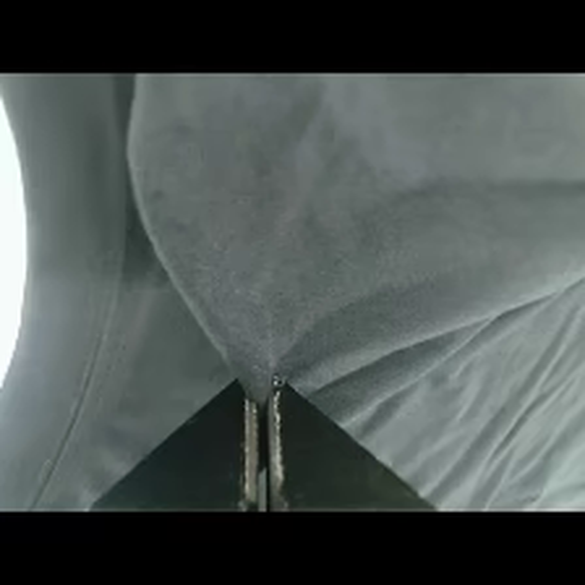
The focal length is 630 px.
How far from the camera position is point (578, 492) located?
1.422ft

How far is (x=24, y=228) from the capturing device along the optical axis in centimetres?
16.4

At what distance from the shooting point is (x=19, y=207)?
0.161m

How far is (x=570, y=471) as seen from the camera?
412mm
